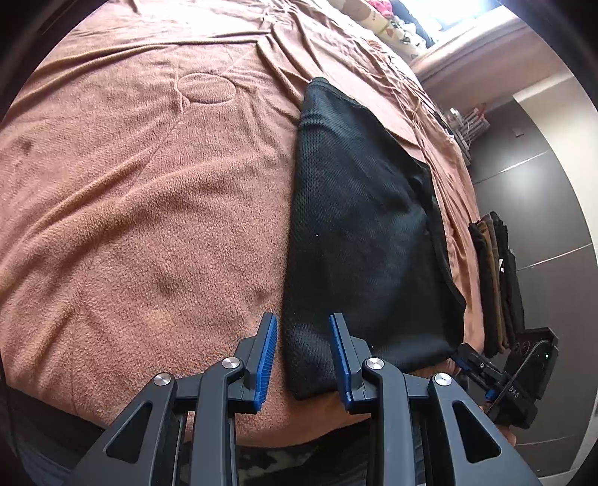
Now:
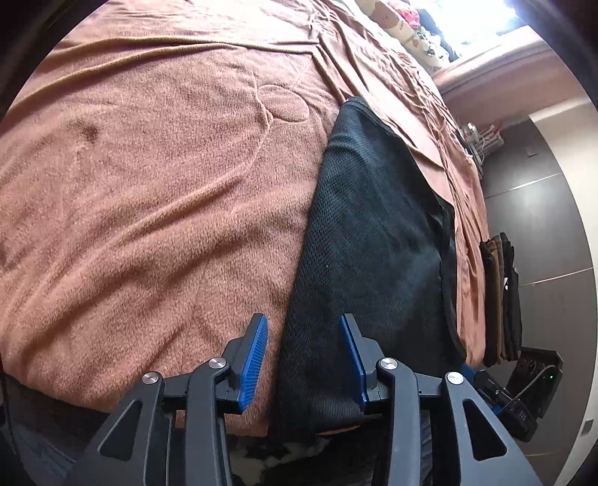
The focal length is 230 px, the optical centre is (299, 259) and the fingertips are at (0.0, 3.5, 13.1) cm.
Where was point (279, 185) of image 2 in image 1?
[182, 165]
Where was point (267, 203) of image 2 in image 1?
[159, 183]
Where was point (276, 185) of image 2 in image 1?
[178, 166]
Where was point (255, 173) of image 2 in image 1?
[157, 157]
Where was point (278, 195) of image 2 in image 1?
[177, 174]
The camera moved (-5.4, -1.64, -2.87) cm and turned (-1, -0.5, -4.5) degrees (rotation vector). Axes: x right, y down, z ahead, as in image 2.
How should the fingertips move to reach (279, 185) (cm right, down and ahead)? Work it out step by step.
In image 1: (182, 165)
Lens distortion: too large to triangulate
Depth by eye ≈ 15.1 cm
Right of the camera ≈ -1.4 cm
Down from the camera ≈ -5.1 cm
From the fingertips = (right, down, depth) - fingertips = (-1.4, -5.1, 15.1) - (0.0, 3.5, 13.1) = (-1.4, -8.6, 2.0) cm
Between the fingers? no
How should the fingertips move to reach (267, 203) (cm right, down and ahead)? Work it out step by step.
In image 1: (159, 183)
Lens distortion: too large to triangulate
Depth by eye ≈ 13.9 cm
Right of the camera = (x - centre x) · depth / focal length = (267 - 299) · 13.9 / 230 = -1.9 cm
Down from the camera = (y - centre y) · depth / focal length = (203 - 259) · 13.9 / 230 = -3.4 cm
From the fingertips = (right, down, depth) - fingertips = (-1.9, -3.4, 13.9) - (0.0, 3.5, 13.1) = (-1.9, -6.9, 0.8) cm
Between the fingers? no
